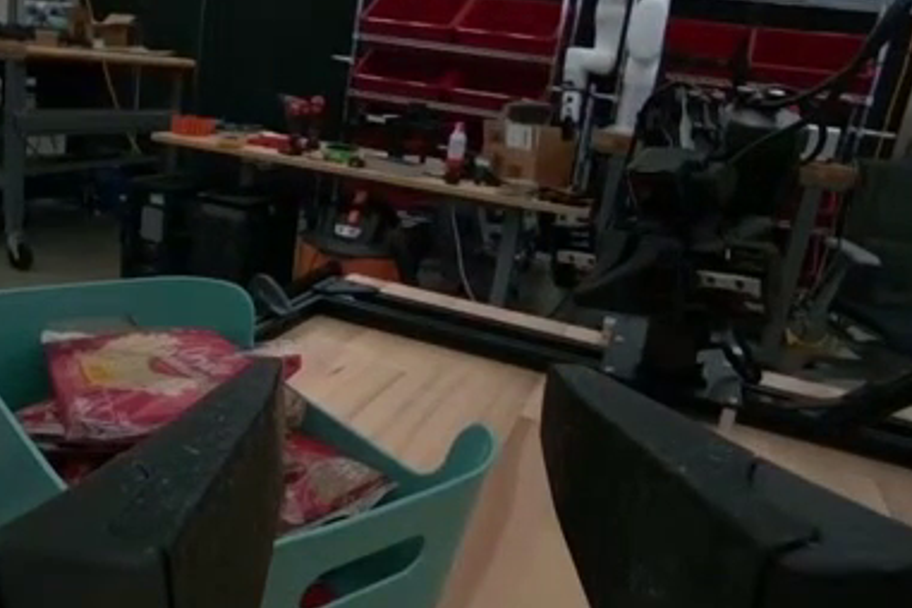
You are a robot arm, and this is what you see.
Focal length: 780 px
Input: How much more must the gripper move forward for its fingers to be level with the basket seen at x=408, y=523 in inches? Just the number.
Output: 5.2
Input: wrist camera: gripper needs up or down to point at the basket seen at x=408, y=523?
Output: down
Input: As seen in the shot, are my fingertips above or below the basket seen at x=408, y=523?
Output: above
